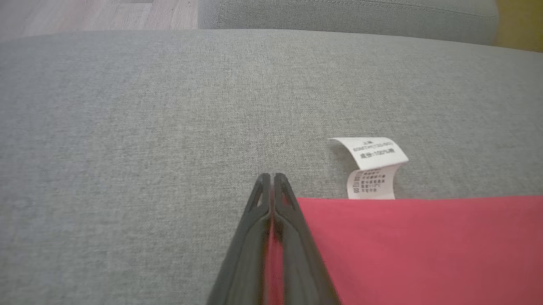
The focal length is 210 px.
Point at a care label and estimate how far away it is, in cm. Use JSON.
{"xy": [373, 169], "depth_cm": 10.9}
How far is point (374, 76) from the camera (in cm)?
15.6
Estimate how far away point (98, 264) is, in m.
0.09
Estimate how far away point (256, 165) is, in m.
0.11
